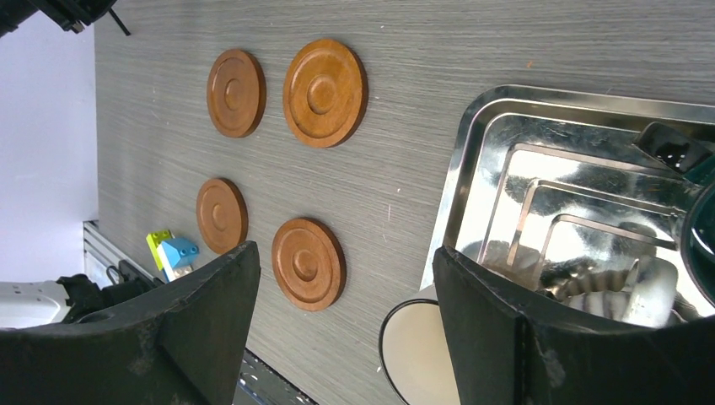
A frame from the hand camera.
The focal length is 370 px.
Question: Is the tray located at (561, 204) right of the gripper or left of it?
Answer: right

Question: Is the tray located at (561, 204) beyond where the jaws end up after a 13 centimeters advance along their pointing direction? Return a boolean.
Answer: False

